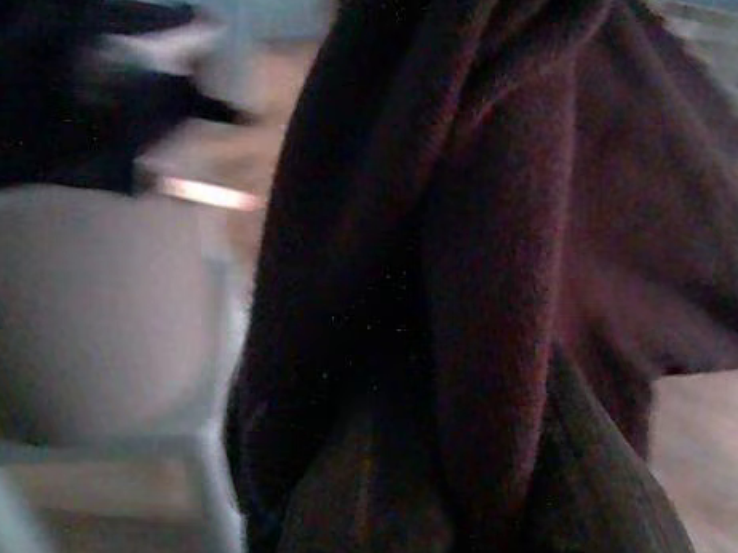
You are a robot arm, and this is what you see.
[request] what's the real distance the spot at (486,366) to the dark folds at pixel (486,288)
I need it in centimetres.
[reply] 0.8
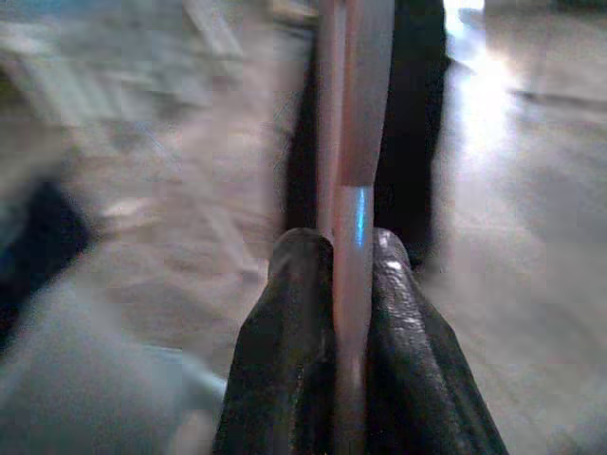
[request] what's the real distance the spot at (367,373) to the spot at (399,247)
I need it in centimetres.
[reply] 2.9
